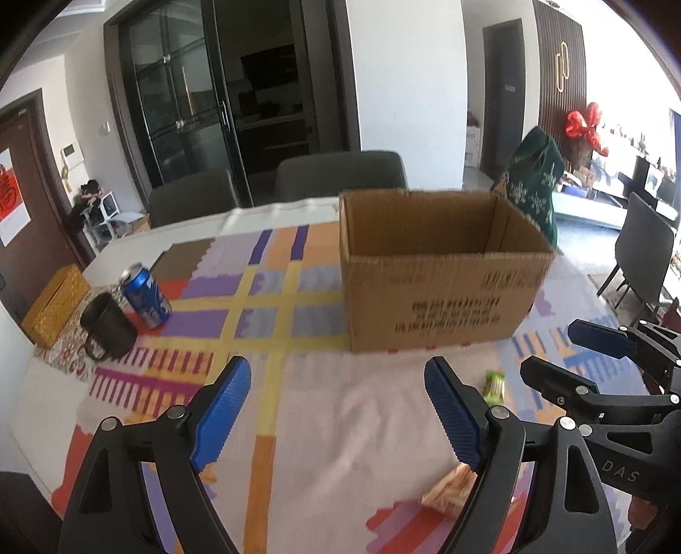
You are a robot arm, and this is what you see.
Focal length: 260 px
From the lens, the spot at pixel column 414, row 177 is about 1.36 m away.
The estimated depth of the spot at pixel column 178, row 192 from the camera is 0.77 m.
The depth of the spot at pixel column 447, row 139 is 1.18 m.
